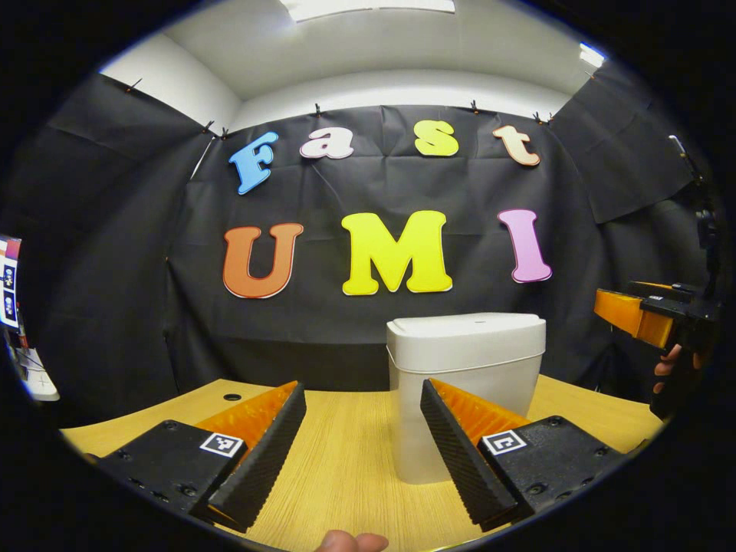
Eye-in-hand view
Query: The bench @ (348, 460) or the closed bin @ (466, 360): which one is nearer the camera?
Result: the closed bin
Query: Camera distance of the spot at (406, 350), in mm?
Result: 226mm
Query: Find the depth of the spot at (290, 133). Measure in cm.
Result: 85.7cm
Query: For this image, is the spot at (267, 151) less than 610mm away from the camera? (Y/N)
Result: N
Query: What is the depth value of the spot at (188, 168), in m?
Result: 0.760m
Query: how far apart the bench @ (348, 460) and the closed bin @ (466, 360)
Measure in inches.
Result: 11.4in
